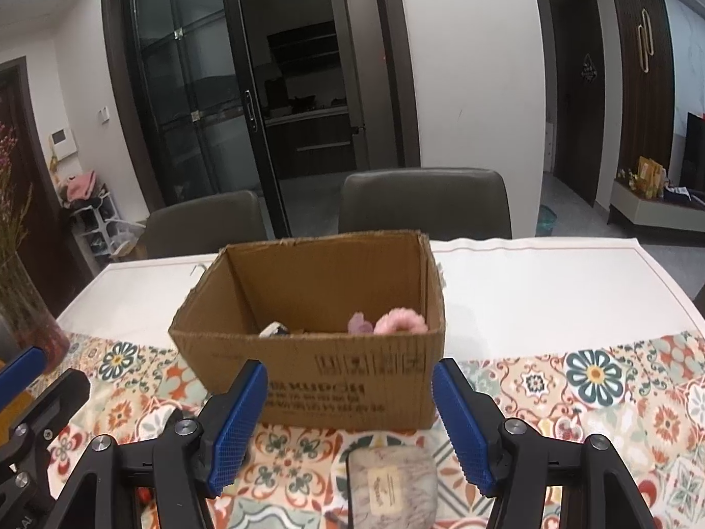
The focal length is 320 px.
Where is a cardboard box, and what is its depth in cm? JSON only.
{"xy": [324, 337], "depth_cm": 21.4}
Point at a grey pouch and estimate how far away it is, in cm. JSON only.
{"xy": [391, 494], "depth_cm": 23.3}
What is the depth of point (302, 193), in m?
3.10
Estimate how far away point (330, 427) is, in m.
0.30
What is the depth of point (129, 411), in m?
0.34
